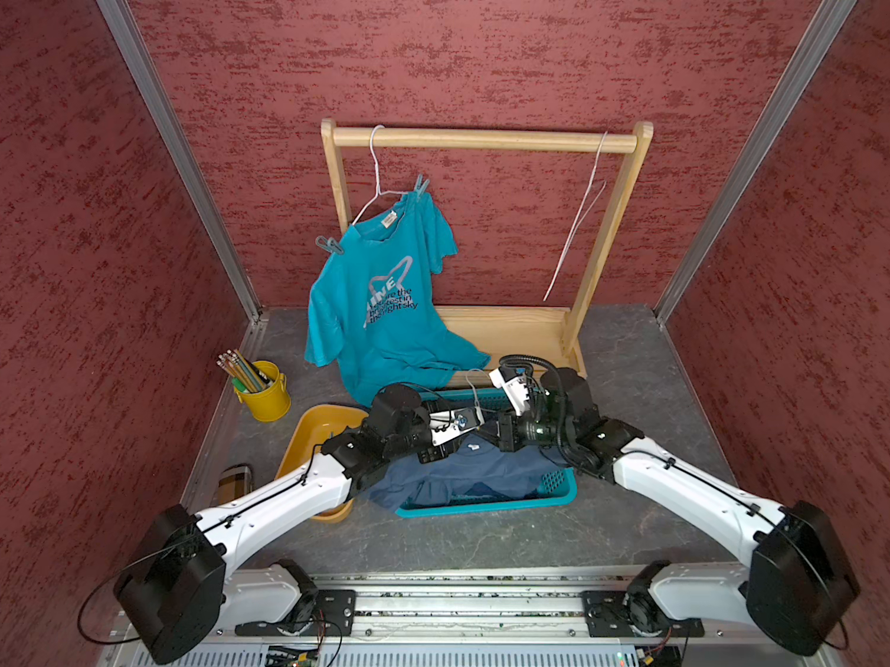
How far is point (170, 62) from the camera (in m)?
0.786
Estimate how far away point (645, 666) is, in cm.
72.0
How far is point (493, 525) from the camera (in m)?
0.857
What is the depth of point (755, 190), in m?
0.916
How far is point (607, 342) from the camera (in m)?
1.169
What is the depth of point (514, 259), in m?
1.123
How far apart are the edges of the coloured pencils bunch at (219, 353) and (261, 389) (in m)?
0.116
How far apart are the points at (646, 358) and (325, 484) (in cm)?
92.3
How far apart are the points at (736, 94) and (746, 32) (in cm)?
10.6
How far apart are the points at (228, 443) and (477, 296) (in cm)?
74.5
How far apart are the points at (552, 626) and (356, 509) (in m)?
0.417
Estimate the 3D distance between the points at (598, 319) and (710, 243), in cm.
32.4
